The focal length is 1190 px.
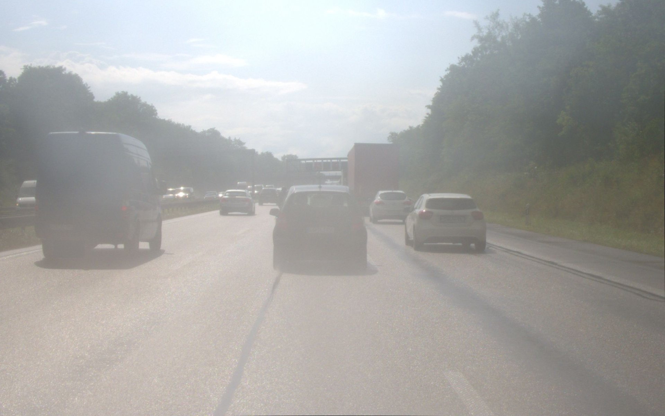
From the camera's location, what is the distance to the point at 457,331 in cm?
1261

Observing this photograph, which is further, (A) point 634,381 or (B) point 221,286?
(B) point 221,286

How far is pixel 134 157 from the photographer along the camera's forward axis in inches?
952

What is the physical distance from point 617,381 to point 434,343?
2.49 metres

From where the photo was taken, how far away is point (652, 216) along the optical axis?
1620 inches

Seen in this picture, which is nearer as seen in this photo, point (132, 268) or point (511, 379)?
point (511, 379)

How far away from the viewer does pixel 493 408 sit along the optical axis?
8.24 meters

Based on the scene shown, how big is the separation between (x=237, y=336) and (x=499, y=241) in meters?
17.4

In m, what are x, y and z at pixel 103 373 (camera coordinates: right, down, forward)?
(-1.81, 1.35, 9.46)

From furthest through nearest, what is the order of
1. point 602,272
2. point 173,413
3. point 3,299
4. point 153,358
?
point 602,272
point 3,299
point 153,358
point 173,413

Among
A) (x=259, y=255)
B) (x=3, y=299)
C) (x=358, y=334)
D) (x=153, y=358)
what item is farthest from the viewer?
(x=259, y=255)

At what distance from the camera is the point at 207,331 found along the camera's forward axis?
40.1 feet

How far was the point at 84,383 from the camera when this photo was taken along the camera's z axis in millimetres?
9305

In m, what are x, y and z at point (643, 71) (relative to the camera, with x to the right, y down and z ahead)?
(18.00, -7.57, 68.28)

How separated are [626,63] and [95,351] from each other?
62384mm

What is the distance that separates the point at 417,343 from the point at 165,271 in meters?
10.0

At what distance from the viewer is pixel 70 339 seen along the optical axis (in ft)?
38.5

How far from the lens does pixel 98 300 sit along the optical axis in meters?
15.7

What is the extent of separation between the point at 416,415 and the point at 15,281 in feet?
39.5

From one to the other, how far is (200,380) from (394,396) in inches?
66.1

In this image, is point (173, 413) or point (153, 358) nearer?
point (173, 413)

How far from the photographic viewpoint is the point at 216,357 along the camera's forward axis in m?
10.5

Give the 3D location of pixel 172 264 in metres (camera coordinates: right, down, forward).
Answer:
(-3.06, 1.16, 23.02)
